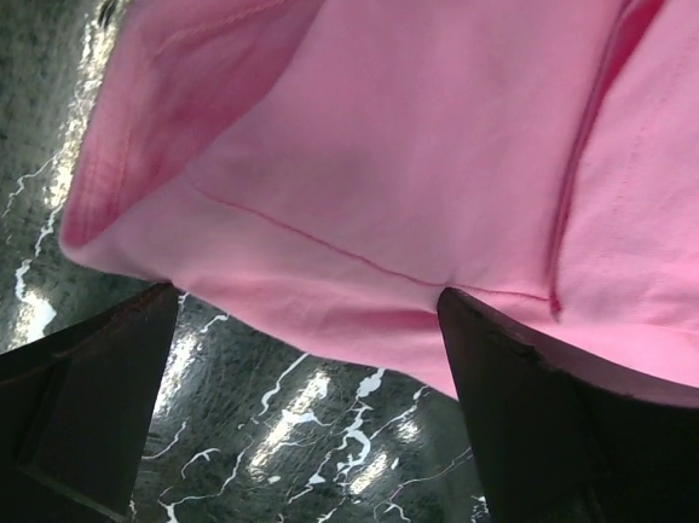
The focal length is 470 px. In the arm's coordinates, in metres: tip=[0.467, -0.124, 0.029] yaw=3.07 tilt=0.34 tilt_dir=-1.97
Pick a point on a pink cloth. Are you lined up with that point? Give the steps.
Pink cloth: at (340, 131)
Where the gripper would land: (307, 298)
Error right in the picture ≈ 0.008 m
Error up in the picture ≈ 0.053 m
Picture right, in the arm's axes = (cos(yaw), sin(yaw)) = (cos(3.07), sin(3.07)) = (-0.997, 0.072)
Picture up, in the arm's axes = (-sin(yaw), cos(yaw)) = (-0.072, -0.997)
Move = error right × picture right + error up × picture up = 0.008 × (-0.997, 0.072) + 0.053 × (-0.072, -0.997) = (-0.012, -0.052) m
Target = tip + move = (0.467, -0.124) + (-0.012, -0.052) = (0.455, -0.176) m
Length of the move = √((-0.012)² + (-0.052)²) = 0.053 m
Lined up (within 0.02 m)? 0.053 ≥ 0.02, so no
